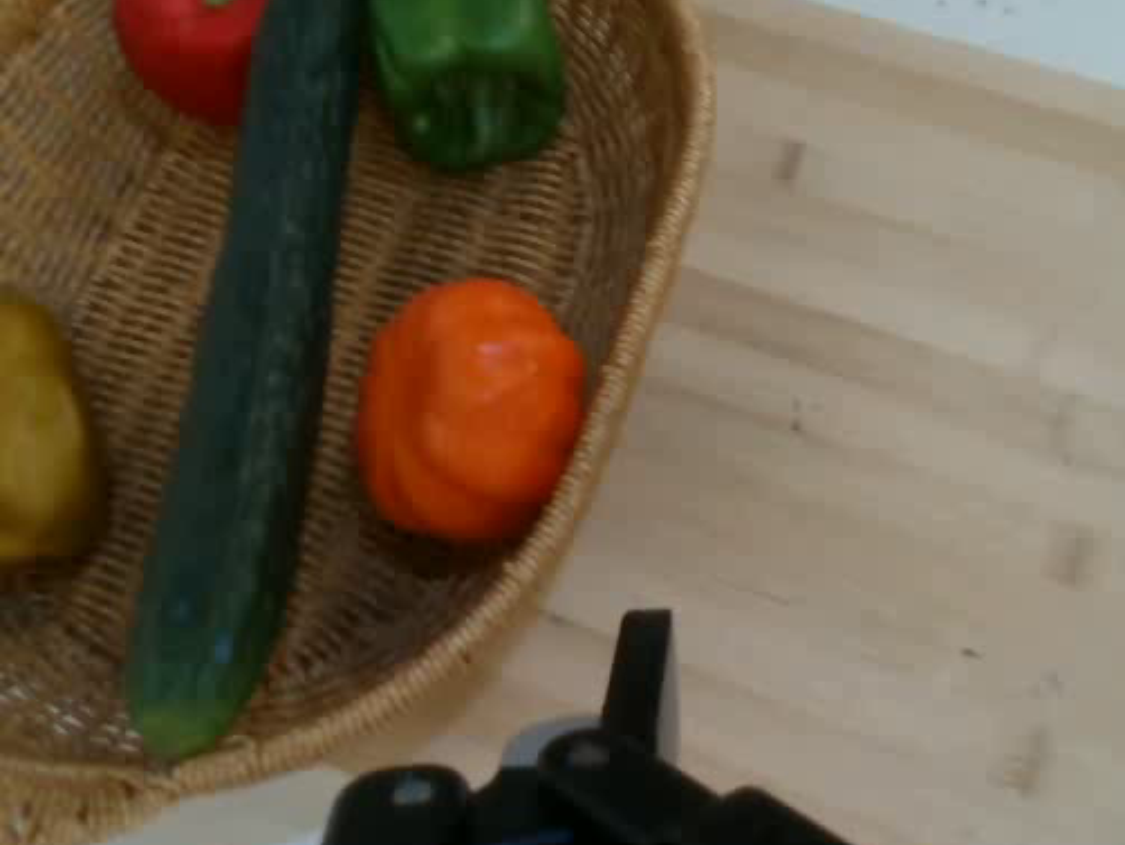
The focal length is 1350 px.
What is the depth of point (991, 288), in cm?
51.1
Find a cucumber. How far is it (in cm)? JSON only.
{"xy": [258, 323], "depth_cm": 41.1}
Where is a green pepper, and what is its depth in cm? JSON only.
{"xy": [462, 30], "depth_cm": 46.6}
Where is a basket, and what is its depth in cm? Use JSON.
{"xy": [673, 164], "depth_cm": 46.0}
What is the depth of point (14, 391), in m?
0.423
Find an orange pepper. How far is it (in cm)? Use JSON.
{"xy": [467, 406], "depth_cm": 40.3}
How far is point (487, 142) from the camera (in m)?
0.492
